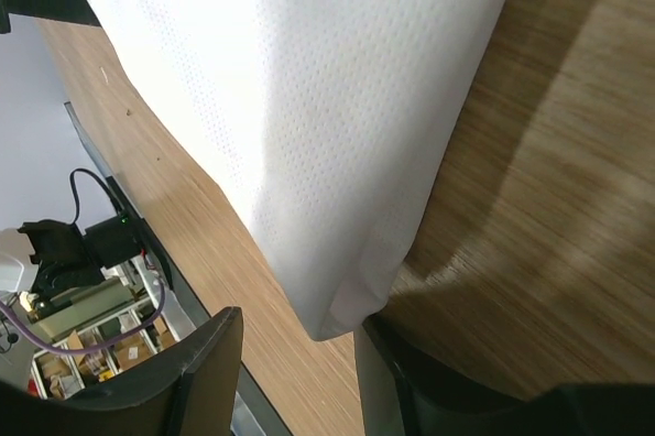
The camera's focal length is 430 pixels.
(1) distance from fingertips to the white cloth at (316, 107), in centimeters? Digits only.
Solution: 8
